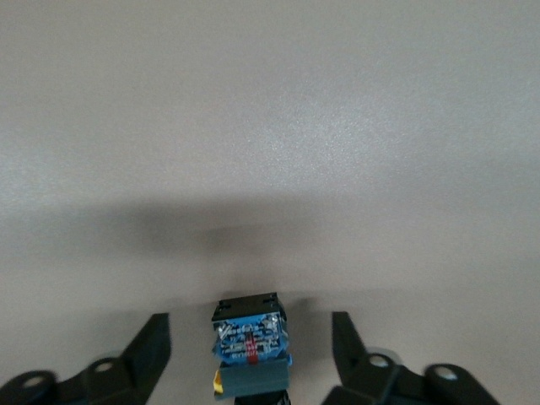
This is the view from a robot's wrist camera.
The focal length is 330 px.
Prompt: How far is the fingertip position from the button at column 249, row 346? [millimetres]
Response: 19 millimetres.

